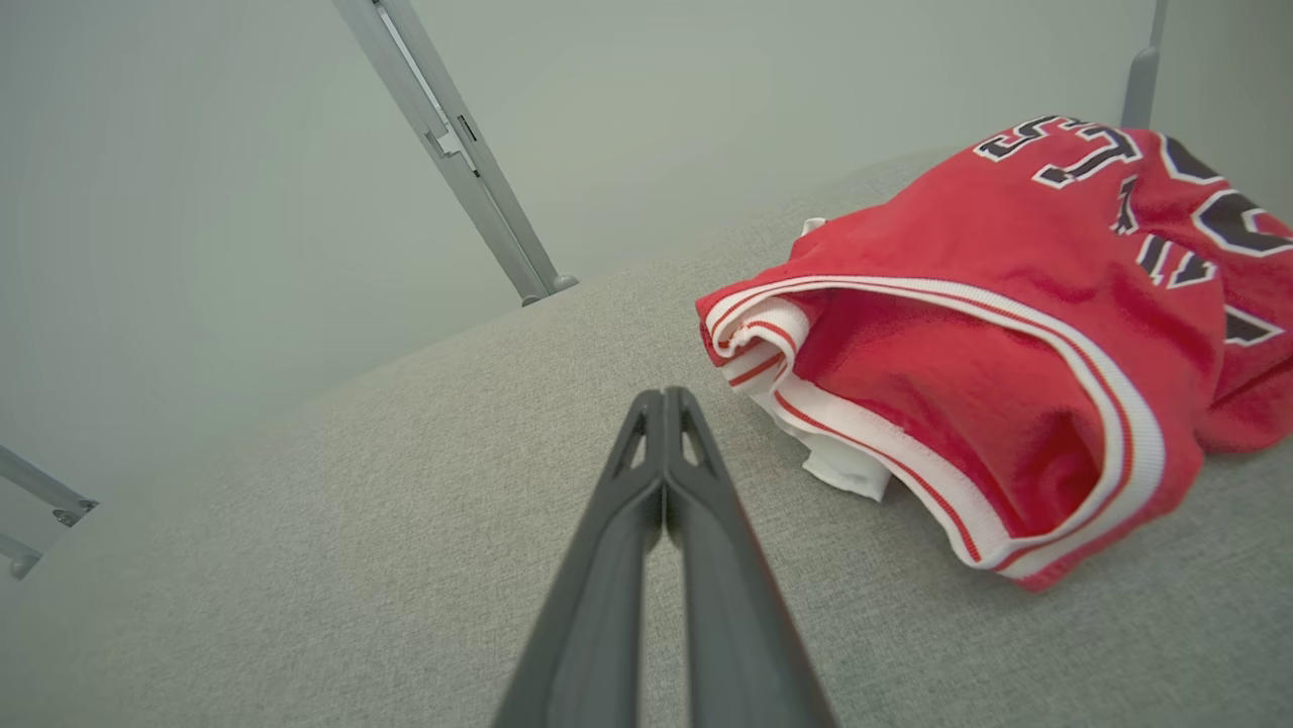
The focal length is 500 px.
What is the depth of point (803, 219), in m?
0.407
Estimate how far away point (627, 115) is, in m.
0.666
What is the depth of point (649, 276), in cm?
42.9
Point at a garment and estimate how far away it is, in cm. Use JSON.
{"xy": [1009, 334], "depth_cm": 15.5}
